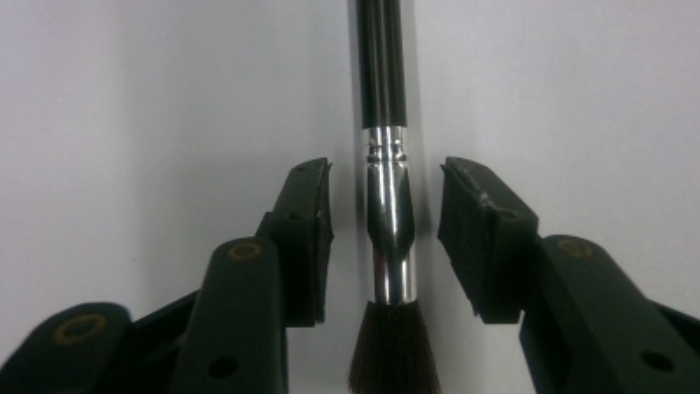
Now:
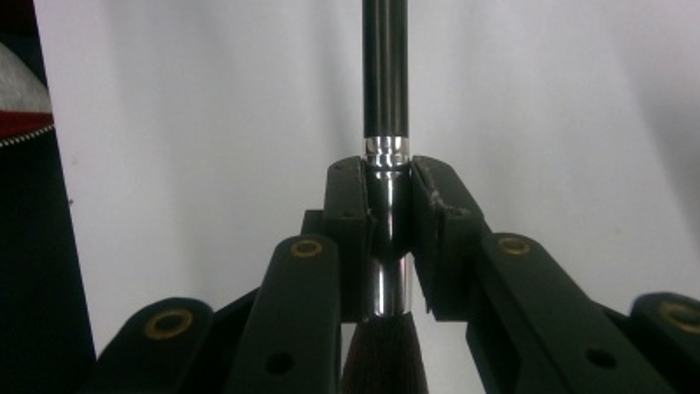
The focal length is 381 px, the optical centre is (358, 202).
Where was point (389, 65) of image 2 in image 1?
moved
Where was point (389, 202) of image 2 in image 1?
moved
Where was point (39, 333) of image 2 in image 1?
out of view
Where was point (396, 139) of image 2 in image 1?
moved
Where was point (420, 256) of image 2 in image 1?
on the gripper
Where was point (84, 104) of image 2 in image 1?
out of view
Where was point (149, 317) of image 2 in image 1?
on the gripper
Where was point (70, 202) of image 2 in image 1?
out of view
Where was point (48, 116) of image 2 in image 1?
out of view
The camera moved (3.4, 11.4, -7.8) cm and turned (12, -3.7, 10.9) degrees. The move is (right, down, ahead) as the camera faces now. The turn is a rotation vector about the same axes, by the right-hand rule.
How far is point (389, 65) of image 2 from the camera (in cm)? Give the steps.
In image 1: it moved, so can't triangulate
Depth: about 9.0 cm
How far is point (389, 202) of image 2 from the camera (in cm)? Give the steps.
In image 1: it moved, so can't triangulate
Depth: about 9.1 cm
